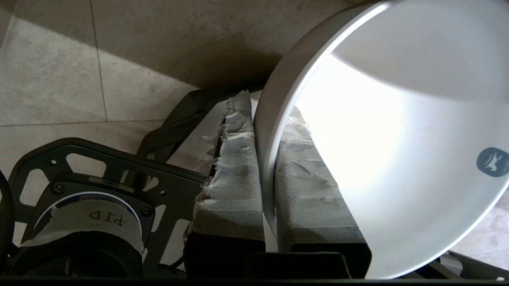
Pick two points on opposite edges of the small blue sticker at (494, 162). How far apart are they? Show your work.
Real span: about 1.2 cm
Endpoints: (488, 174), (501, 150)
Span in the image = sqrt((501 - 488)^2 + (174 - 150)^2) = 27 px
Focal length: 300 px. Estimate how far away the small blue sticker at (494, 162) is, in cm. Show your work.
Distance from the camera = focal length * real span / span in the image = 300 * 1.2 / 27 = 13.3 cm
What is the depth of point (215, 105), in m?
0.499
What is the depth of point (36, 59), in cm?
62.6
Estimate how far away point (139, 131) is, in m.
0.734
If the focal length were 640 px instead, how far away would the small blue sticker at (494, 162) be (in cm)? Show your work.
Distance from the camera = focal length * real span / span in the image = 640 * 1.2 / 27 = 28.4 cm
